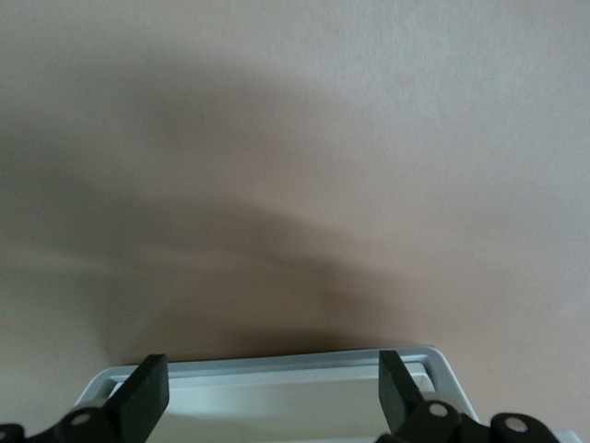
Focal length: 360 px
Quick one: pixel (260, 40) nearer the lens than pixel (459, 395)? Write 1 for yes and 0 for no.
1
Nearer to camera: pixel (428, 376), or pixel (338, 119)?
Pixel (338, 119), by the look of it.
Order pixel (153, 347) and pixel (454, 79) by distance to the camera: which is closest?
The nearer one is pixel (454, 79).
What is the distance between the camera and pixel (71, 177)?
23.6 centimeters or so.
